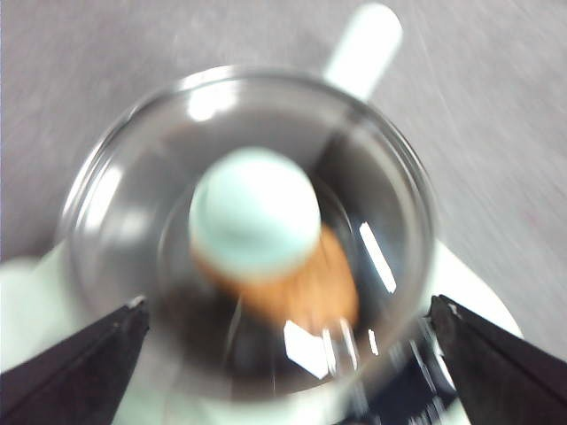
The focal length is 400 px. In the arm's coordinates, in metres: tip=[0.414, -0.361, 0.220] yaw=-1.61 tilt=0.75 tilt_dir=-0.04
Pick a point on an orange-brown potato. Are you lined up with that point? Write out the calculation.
Orange-brown potato: at (314, 287)
Where the gripper would land if it went straight down: (292, 330)
Gap right in the picture ≈ 0.009 m
Gap up in the picture ≈ 0.017 m
Picture right, in the arm's axes = (cos(yaw), sin(yaw)) = (cos(-1.61), sin(-1.61)) = (-0.039, -0.999)
Picture up, in the arm's axes = (-sin(yaw), cos(yaw)) = (0.999, -0.039)
Move = gap right * picture right + gap up * picture up = 0.009 * (-0.039, -0.999) + 0.017 * (0.999, -0.039) = (0.017, -0.010) m
Target = tip + move = (0.414, -0.361) + (0.017, -0.010) = (0.431, -0.371) m
Distance to move = sqrt(0.017^2 + (-0.010)^2) = 0.01972 m
Lined up (within 0.02 m)? 0.01972 < 0.02, so yes
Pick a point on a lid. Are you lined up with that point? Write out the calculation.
Lid: at (134, 204)
Where the gripper would land if it went straight down: (292, 330)
Gap right in the picture ≈ -0.075 m
Gap up in the picture ≈ 0.058 m
Picture right, in the arm's axes = (cos(yaw), sin(yaw)) = (cos(-1.61), sin(-1.61)) = (-0.039, -0.999)
Picture up, in the arm's axes = (-sin(yaw), cos(yaw)) = (0.999, -0.039)
Move = gap right * picture right + gap up * picture up = -0.075 * (-0.039, -0.999) + 0.058 * (0.999, -0.039) = (0.061, 0.073) m
Target = tip + move = (0.414, -0.361) + (0.061, 0.073) = (0.475, -0.288) m
Distance to move = sqrt(0.061^2 + 0.073^2) = 0.095 m
Lined up (within 0.02 m)? 0.095 >= 0.02, so no
